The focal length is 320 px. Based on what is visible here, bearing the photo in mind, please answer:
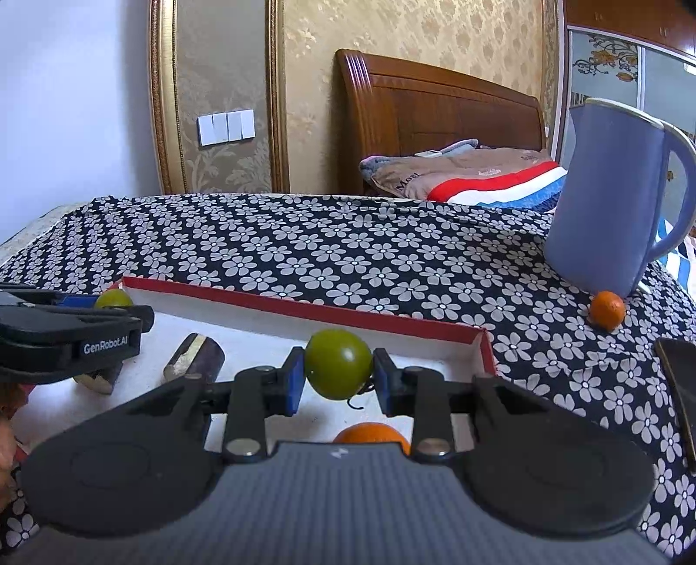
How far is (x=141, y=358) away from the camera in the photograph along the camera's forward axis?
0.23 meters

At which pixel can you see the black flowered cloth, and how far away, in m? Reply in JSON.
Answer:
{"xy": [348, 252], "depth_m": 0.381}

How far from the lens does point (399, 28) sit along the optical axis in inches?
42.02

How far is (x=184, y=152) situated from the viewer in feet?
2.71

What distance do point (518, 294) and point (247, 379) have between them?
0.31 metres

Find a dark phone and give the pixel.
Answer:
[679, 378]

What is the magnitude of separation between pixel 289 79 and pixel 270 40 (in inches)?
6.53

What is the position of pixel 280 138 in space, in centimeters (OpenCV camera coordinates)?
(-18.8, -44.1, 97.7)

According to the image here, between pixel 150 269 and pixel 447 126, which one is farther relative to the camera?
pixel 447 126

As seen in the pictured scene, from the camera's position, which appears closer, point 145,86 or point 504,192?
point 145,86

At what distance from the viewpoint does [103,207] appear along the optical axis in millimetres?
527

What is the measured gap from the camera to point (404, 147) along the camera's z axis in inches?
46.59

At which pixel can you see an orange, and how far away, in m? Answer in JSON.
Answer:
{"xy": [373, 433], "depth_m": 0.149}

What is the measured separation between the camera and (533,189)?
1174mm

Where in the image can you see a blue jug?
(617,195)

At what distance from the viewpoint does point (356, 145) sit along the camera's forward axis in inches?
42.54

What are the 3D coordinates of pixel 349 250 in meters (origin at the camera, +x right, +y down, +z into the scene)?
(0.013, -0.028, 0.384)

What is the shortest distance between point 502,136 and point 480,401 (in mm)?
1956

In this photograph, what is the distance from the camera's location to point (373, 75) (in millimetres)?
1038

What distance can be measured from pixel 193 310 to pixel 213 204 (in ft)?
1.06

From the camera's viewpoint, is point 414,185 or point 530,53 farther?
point 530,53
